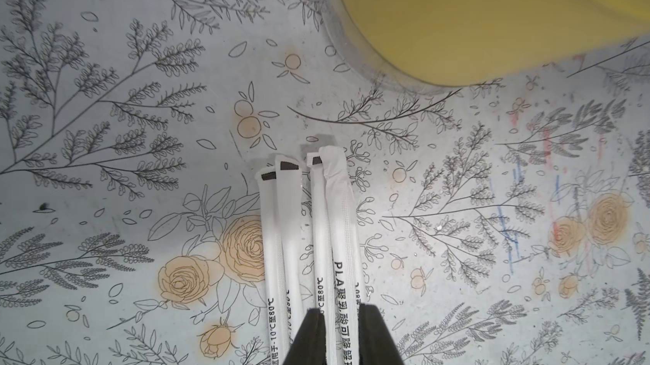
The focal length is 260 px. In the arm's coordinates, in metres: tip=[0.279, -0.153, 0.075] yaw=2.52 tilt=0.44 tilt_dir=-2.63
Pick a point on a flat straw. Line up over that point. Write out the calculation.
Flat straw: pixel (340, 249)
Where the gripper would land: (318, 251)
Offset right in the picture ≈ 0.013 m
Offset up in the picture ≈ 0.001 m
Picture right, in the arm's axes = (cos(yaw), sin(yaw)) = (cos(2.52), sin(2.52)) = (-0.813, 0.582)
Picture up, in the arm's axes = (-sin(yaw), cos(yaw)) = (-0.582, -0.813)
Move = offset right × picture right + offset up × picture up = 0.013 × (-0.813, 0.582) + 0.001 × (-0.582, -0.813) = (-0.011, 0.007) m
New position = tip + move = (0.279, -0.153) + (-0.011, 0.007) = (0.268, -0.146) m
Distance to move = √((-0.011)² + 0.007²) = 0.013 m
Already lined up (within 0.02 m)? 0.013 < 0.02, so yes
